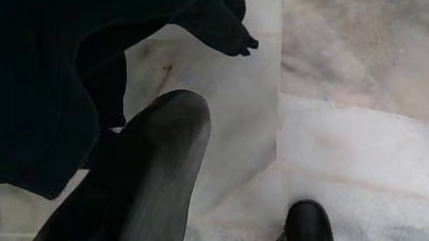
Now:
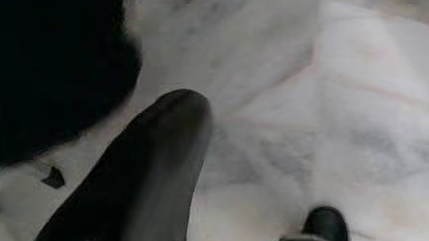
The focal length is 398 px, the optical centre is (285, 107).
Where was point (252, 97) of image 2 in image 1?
[222, 197]
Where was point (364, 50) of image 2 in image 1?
[325, 141]
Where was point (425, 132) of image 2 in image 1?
[393, 217]
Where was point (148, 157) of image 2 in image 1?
on the gripper
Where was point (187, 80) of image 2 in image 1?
hidden
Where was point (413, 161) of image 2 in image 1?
out of view
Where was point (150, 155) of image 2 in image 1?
on the gripper
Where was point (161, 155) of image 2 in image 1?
on the gripper
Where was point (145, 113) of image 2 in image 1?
on the gripper
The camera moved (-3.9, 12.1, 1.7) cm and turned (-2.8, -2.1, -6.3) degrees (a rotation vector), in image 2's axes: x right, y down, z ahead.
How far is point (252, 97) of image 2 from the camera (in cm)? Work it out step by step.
Match in image 1: (222, 197)
Lens distortion: small
Without the rotation = (222, 197) rotated by (2.8, 2.1, 6.3) degrees = (229, 170)
Parallax in y = 170 − 97 = 73 px
Pixels from centre = 170 − 107 = 63 px
Depth = (focal length × move down − pixels from centre × move ahead) / parallax = (398 × 12.1 − 63 × 1.7) / 73 = (4815.8 − 107.1) / 73 = 4708.7 / 73 = 64.5 cm
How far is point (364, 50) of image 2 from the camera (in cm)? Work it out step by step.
Match in image 1: (325, 141)
Lens distortion: small
Without the rotation = (325, 141) rotated by (2.8, 2.1, 6.3) degrees = (337, 127)
Parallax in y = 127 − 50 = 77 px
Pixels from centre = 127 − 107 = 20 px
Depth = (focal length × move down − pixels from centre × move ahead) / parallax = (398 × 12.1 − 20 × 1.7) / 77 = (4815.8 − 34) / 77 = 4781.8 / 77 = 62.1 cm
